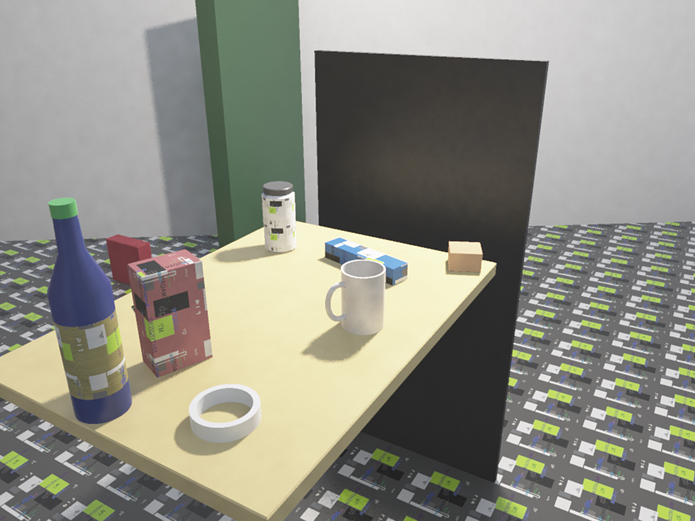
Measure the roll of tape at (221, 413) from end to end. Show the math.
Actual size ≈ 9.1 cm
Endpoints: (189, 418), (260, 408)
Apparent size = √((260 − 189)² + (418 − 408)²) = 72 px
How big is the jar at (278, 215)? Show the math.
Actual size ≈ 15.8 cm
Endpoints: (277, 181), (281, 253)
Apparent size = √((281 − 277)² + (253 − 181)²) = 72 px
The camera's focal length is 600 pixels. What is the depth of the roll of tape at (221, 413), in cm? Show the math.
Distance from the camera = focal length × actual size ÷ apparent size = 600 × 9.1 ÷ 72 = 75.8 cm
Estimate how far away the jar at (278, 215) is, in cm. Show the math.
Distance from the camera = focal length × actual size ÷ apparent size = 600 × 15.8 ÷ 72 = 131.7 cm
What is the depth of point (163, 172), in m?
3.392
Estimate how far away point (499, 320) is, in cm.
154.7
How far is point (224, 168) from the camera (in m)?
2.845
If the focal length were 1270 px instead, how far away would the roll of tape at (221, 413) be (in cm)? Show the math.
Distance from the camera = focal length × actual size ÷ apparent size = 1270 × 9.1 ÷ 72 = 160.5 cm
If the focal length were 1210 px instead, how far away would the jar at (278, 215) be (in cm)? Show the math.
Distance from the camera = focal length × actual size ÷ apparent size = 1210 × 15.8 ÷ 72 = 265.5 cm
